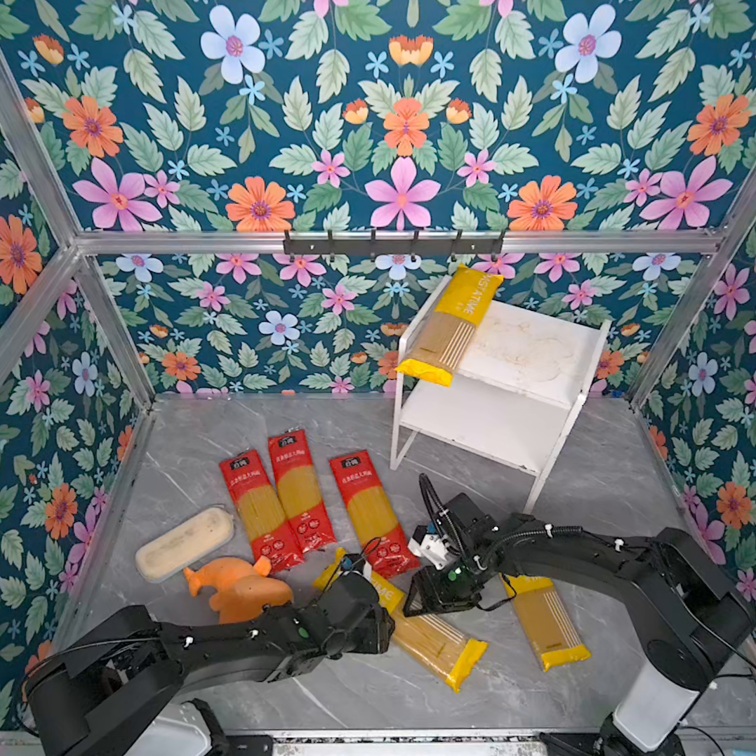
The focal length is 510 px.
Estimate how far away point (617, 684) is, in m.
0.838
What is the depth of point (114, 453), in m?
1.160
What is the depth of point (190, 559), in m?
0.942
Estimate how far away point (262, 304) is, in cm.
107.6
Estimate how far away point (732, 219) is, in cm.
90.6
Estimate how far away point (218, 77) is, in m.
0.754
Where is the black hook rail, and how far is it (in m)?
(416, 247), 0.942 m
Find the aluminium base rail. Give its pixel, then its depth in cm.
(346, 751), 77.0 cm
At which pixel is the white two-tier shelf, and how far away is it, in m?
(522, 378), 0.800 m
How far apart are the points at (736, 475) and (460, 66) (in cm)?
84.5
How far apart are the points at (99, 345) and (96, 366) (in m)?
0.048
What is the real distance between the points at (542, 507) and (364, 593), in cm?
48.3
